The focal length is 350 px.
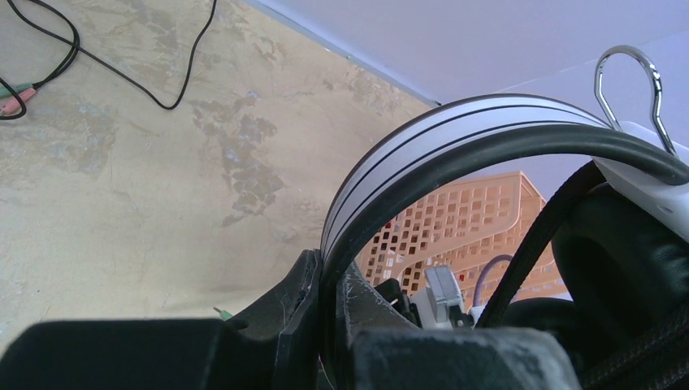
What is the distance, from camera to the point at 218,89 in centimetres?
48.0

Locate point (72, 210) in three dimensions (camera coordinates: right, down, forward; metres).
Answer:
(-0.285, 0.012, 0.355)

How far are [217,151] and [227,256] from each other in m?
0.142

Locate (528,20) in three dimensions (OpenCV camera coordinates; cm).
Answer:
(31.1, -30.9, 60.1)

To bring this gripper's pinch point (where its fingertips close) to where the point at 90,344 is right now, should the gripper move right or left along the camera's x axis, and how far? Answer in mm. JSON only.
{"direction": "left", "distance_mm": 16}

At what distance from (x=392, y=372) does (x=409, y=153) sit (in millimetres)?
80

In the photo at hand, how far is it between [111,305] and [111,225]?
0.086 meters

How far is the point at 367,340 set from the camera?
0.106ft

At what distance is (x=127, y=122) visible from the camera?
0.398 metres

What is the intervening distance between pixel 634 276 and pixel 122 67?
49.3 centimetres

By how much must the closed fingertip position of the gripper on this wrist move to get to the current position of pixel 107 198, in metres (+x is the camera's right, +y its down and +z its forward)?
(-0.256, -0.025, 0.228)

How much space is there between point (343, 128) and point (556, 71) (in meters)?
0.503

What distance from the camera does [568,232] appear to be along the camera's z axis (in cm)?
14.9

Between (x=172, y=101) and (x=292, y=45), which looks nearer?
(x=172, y=101)

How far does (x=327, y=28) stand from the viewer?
625 mm

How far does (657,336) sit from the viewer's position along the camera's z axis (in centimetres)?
11.8

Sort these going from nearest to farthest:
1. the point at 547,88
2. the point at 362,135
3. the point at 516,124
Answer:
the point at 516,124 < the point at 362,135 < the point at 547,88

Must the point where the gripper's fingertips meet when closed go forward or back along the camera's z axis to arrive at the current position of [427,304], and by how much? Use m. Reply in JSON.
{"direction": "forward", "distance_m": 0.194}

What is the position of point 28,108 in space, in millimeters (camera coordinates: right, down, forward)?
(-315, -88, 339)

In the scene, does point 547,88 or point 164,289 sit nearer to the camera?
point 164,289

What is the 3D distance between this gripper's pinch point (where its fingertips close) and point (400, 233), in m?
0.467

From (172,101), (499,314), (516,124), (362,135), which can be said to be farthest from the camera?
(362,135)

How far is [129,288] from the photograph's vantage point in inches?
15.06

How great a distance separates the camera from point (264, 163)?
520 mm

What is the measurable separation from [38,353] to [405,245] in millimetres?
572

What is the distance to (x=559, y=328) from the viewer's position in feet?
0.553
